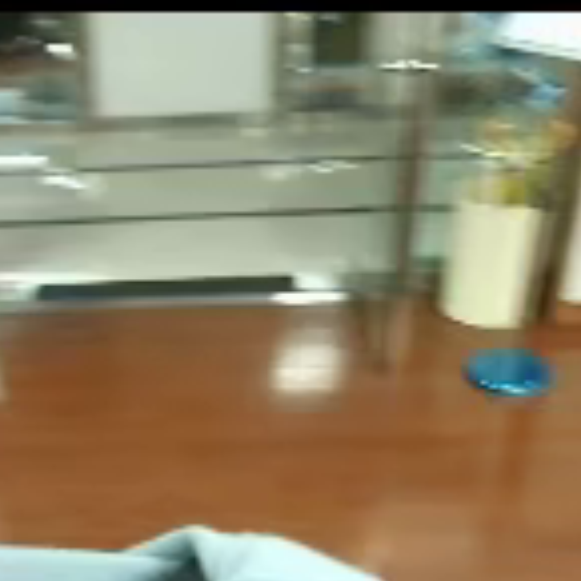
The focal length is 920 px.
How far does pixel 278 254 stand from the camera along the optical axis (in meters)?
1.522

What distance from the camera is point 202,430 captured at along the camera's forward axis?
117.6 cm

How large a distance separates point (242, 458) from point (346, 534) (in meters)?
0.181

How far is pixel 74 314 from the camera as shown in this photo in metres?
1.445

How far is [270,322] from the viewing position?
1438mm

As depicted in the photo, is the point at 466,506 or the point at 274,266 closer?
the point at 466,506

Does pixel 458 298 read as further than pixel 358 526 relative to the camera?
Yes

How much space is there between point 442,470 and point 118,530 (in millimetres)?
398

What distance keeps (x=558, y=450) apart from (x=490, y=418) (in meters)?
0.098

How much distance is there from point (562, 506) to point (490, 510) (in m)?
0.083

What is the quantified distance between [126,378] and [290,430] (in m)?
0.260

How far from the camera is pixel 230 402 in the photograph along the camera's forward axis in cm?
123.4

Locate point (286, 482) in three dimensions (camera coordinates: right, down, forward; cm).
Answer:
(-0.4, 23.0, 108.5)

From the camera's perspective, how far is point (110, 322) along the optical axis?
1426mm

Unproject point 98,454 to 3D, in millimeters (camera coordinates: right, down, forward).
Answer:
(-240, 204, 1120)

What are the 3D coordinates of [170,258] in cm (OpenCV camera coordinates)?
(-19.7, -5.3, 151.4)

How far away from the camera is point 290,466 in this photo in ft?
3.645

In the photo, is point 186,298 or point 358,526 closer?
point 358,526

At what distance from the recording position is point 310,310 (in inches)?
57.99

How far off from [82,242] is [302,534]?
2.272ft

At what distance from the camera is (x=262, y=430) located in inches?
46.46
